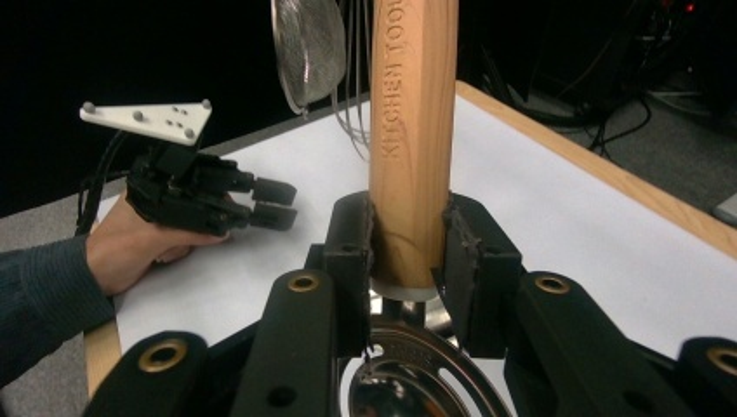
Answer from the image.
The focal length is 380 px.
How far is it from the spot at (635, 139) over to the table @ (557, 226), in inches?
55.9 inches
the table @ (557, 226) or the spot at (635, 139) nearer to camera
The table @ (557, 226)
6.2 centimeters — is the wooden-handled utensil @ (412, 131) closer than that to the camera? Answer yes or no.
No
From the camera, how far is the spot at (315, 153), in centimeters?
49.4 centimeters
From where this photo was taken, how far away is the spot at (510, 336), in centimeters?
7.6 centimeters
